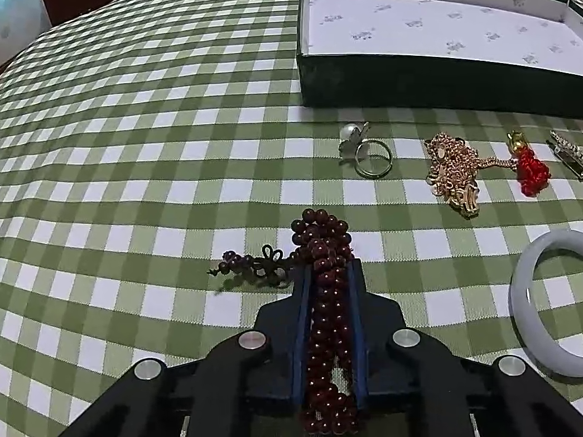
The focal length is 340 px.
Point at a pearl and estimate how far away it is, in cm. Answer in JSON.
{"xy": [367, 153], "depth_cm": 17.5}
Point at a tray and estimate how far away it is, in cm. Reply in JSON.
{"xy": [465, 33], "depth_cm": 27.3}
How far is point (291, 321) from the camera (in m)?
0.09
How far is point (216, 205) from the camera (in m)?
0.15
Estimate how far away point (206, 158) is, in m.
0.17
